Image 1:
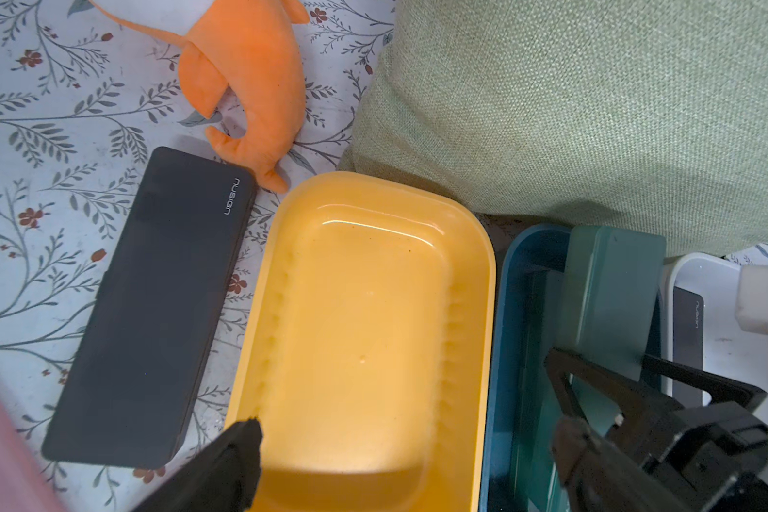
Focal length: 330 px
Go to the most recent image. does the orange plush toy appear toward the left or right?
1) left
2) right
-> 1) left
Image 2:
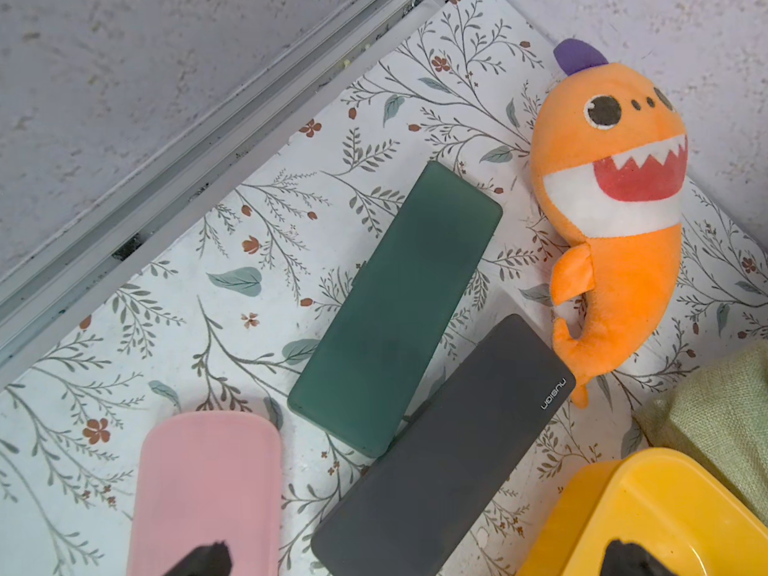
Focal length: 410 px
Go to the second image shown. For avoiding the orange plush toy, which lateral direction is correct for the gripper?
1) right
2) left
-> 2) left
